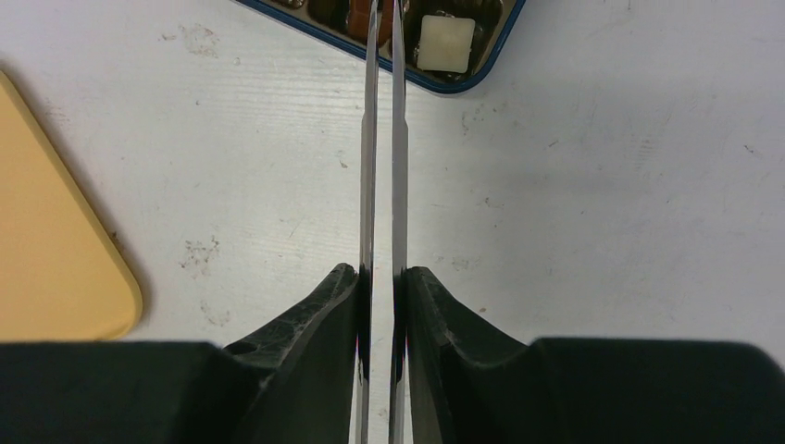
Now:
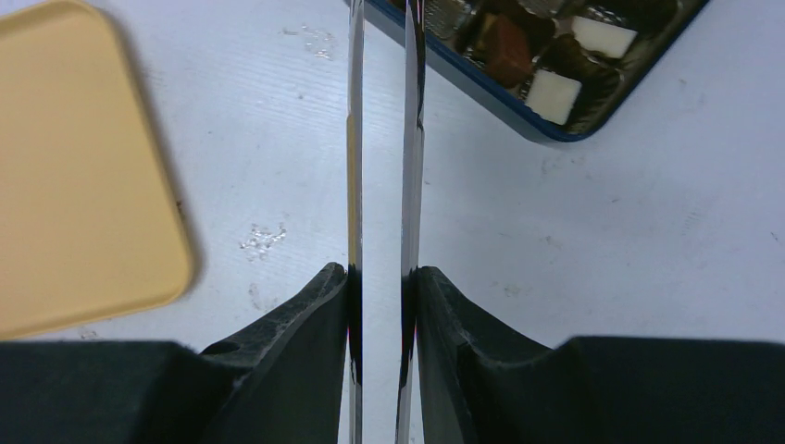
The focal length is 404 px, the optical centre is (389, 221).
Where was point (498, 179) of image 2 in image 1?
[418, 147]
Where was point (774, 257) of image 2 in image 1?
[751, 173]
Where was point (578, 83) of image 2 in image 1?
[471, 21]
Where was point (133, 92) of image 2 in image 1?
[38, 134]
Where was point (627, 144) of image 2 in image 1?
[552, 78]
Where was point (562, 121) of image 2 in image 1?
[463, 68]
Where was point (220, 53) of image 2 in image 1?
[110, 75]
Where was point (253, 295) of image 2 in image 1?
[205, 311]
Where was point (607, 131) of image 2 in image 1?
[527, 68]
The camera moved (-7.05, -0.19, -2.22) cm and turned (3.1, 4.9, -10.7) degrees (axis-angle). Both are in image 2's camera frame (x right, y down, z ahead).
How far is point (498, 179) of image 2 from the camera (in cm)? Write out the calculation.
Match in image 1: (418, 147)
Lens distortion: small
Without the rotation = (418, 147) rotated by (-3.1, -4.9, 10.7) degrees = (395, 173)
Shift in x = 395 − 498 = -103 px
Pixels from centre = 395 − 389 = 6 px
Depth = (focal length × move right − pixels from centre × move ahead) / shift = (404 × (-7.05) − 6 × (-2.22)) / (-103) = (-2848.2 − (-13.32)) / (-103) = -2834.88 / (-103) = 27.5 cm
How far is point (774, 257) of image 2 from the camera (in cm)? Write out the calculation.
Match in image 1: (751, 173)
Lens distortion: small
Without the rotation = (751, 173) rotated by (-3.1, -4.9, 10.7) degrees = (693, 258)
Shift in x = 693 − 774 = -81 px
Pixels from centre = 693 − 389 = 304 px
Depth = (focal length × move right − pixels from centre × move ahead) / shift = (404 × (-7.05) − 304 × (-2.22)) / (-81) = (-2848.2 − (-674.88)) / (-81) = -2173.32 / (-81) = 26.8 cm
